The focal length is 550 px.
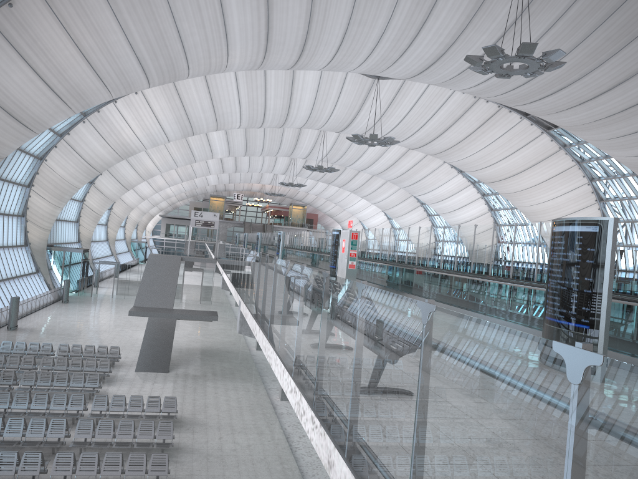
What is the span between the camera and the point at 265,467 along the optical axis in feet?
50.1

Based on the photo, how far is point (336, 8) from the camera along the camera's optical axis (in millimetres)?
25738

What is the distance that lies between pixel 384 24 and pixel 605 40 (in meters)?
11.1

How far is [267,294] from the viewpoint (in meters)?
7.52

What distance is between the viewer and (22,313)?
117 ft

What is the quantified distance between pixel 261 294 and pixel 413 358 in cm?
594

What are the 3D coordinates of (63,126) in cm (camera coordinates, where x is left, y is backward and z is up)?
(1759, -3810, 780)

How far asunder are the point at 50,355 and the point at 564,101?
3073cm

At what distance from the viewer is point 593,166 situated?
45.8m

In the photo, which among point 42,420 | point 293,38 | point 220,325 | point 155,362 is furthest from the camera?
point 220,325

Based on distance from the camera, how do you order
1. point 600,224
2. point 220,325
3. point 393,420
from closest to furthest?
point 393,420, point 600,224, point 220,325

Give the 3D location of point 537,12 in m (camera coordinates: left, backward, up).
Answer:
(-10.42, -26.37, 10.81)

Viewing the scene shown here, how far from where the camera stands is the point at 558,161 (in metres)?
47.4

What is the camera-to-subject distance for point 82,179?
4440cm

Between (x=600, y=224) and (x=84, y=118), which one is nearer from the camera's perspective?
(x=600, y=224)

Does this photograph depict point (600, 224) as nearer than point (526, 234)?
Yes

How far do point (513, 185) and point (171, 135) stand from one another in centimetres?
3121

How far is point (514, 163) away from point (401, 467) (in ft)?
164

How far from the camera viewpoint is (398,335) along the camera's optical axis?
8.61 feet

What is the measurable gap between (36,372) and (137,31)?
14.8 meters

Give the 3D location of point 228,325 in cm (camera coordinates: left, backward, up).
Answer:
(644, -3951, -613)

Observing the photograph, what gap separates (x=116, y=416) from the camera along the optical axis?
17099mm
